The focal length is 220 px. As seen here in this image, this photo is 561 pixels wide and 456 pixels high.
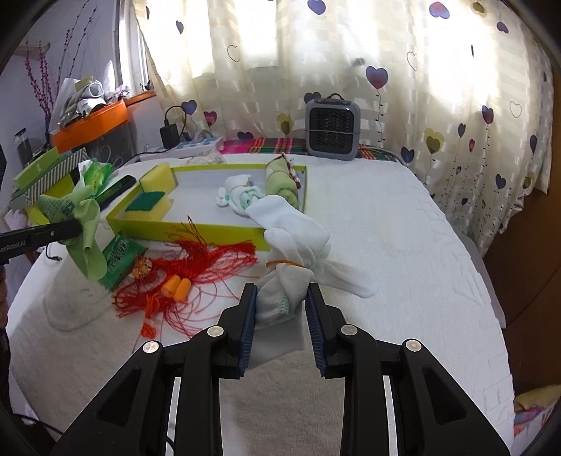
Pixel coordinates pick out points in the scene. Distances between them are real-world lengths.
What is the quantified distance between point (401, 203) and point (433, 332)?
212mm

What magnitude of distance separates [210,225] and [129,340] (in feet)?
0.473

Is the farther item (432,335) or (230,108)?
(230,108)

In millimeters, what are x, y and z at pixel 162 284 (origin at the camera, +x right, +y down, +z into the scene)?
(-113, 47, 183)

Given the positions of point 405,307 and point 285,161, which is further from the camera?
point 285,161

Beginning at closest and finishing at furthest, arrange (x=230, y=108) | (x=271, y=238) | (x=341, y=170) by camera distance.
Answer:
(x=271, y=238) < (x=341, y=170) < (x=230, y=108)

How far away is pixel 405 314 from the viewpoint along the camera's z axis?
16.4 cm

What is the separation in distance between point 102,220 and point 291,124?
0.509 meters

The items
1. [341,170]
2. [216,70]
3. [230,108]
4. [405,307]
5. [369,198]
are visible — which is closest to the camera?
[405,307]

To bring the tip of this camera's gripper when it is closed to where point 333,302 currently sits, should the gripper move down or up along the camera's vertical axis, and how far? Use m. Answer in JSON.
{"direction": "down", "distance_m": 0.023}

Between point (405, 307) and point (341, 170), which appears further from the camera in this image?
point (341, 170)

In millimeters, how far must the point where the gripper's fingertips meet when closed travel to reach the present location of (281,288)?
23

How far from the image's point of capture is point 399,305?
0.562 ft

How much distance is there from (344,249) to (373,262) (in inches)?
1.38

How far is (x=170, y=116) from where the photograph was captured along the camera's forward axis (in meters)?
0.497

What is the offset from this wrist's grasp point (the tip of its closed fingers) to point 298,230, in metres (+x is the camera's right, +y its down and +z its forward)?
(0.011, -0.040, 0.007)

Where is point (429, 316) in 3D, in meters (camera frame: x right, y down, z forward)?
(0.143, 0.077, 0.158)

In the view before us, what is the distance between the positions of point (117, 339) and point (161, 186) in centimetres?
24.5

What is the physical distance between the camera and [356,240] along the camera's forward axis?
239mm

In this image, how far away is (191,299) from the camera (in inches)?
7.37

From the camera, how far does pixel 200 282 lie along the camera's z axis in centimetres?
20.2

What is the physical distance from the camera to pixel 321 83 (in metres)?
0.430

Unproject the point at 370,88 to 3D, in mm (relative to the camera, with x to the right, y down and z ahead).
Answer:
(237, -381, 428)

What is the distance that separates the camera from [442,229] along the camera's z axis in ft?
0.816

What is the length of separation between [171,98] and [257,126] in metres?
0.278

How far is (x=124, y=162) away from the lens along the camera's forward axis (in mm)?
542

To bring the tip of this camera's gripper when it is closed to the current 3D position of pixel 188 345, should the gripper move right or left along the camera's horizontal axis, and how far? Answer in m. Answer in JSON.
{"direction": "left", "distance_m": 0.034}
